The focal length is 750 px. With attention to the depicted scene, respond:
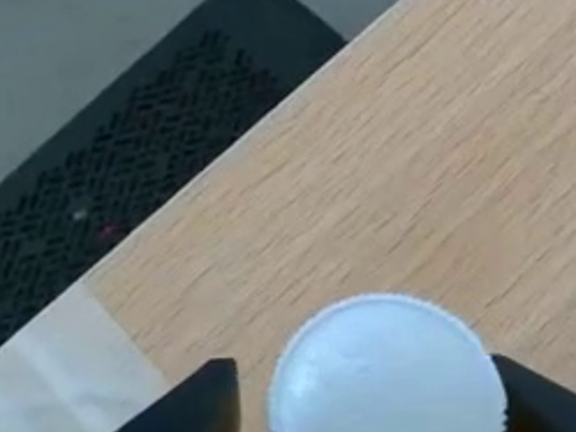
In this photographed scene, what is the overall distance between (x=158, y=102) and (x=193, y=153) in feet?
0.197

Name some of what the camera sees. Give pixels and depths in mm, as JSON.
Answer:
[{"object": "small white-capped bottle", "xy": [387, 412], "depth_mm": 78}]

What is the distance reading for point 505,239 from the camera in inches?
5.82

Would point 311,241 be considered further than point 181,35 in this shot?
No

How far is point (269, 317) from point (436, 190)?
4.2 cm

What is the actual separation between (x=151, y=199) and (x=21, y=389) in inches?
19.09

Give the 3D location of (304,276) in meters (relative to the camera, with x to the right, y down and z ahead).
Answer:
(0.003, 0.012, 0.149)

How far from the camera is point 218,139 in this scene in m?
0.638

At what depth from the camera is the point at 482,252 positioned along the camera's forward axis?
14.7 centimetres

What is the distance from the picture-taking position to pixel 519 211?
0.490ft

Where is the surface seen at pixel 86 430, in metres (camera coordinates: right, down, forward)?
(-0.039, 0.042, 0.142)

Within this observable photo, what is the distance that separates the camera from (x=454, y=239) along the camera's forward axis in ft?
0.488

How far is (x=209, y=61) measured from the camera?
66.6 cm

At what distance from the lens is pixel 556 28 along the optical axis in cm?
16.3

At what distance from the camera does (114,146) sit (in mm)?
647

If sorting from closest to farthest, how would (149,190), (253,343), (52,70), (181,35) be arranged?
(253,343) → (149,190) → (181,35) → (52,70)

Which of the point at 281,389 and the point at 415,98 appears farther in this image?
the point at 415,98
